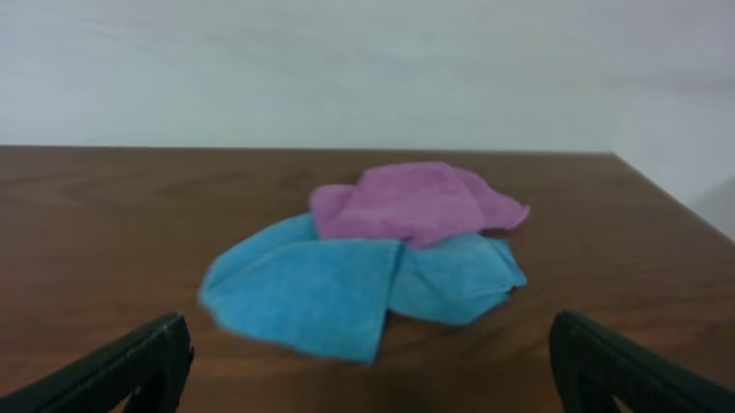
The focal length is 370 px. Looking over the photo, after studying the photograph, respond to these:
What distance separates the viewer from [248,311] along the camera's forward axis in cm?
30.4

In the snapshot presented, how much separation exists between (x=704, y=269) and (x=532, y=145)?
273 millimetres

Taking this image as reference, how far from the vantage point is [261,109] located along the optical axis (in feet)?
1.700

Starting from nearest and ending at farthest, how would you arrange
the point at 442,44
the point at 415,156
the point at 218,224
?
the point at 218,224 < the point at 442,44 < the point at 415,156

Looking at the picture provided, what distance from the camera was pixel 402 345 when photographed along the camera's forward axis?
0.995 feet

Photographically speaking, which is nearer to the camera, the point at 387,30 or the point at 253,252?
the point at 253,252

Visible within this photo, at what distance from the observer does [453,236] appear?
1.228ft

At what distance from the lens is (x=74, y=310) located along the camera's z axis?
0.301 metres

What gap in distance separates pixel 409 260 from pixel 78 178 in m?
0.407

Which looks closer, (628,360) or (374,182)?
(628,360)

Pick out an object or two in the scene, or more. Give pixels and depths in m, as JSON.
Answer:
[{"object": "cloth", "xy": [310, 286], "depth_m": 0.315}]

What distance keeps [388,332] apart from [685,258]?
368 millimetres

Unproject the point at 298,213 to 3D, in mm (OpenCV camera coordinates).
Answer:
(-76, 10, 427)

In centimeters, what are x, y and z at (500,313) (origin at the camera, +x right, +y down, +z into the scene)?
(12.4, 9.9, 33.8)

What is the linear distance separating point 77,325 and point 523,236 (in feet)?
1.430

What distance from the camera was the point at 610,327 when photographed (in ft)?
1.099

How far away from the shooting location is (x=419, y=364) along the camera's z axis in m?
0.292

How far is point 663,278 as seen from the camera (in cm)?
39.4
